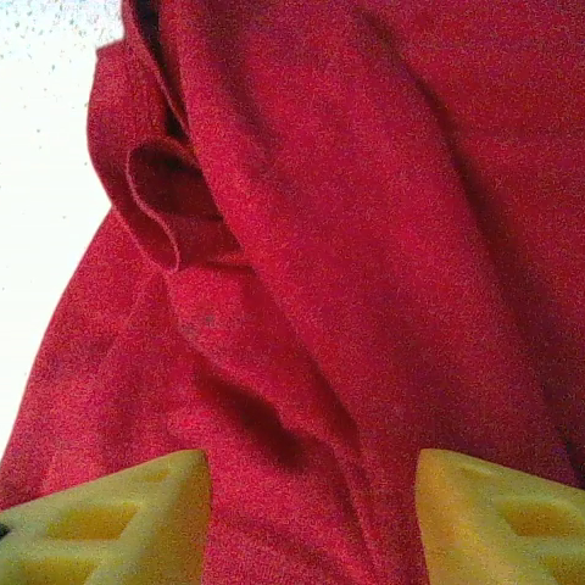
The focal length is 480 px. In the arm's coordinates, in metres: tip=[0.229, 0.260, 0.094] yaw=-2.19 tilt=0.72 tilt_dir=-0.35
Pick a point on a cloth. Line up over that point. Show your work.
Cloth: pixel (394, 234)
Going straight down, the gripper lands at: (352, 451)
Gap right in the picture ≈ 0.016 m
Gap up in the picture ≈ 0.062 m
Picture right, in the arm's axes = (cos(yaw), sin(yaw)) = (cos(-2.19), sin(-2.19)) = (-0.580, -0.814)
Picture up, in the arm's axes = (-sin(yaw), cos(yaw)) = (0.814, -0.580)
Move = gap right * picture right + gap up * picture up = 0.016 * (-0.580, -0.814) + 0.062 * (0.814, -0.580) = (0.041, -0.049) m
Target = tip + move = (0.229, 0.260) + (0.041, -0.049) = (0.270, 0.211) m
Length of the move = sqrt(0.041^2 + (-0.049)^2) = 0.064 m
Lined up before moving (within 0.02 m)? 0.064 >= 0.02, so no
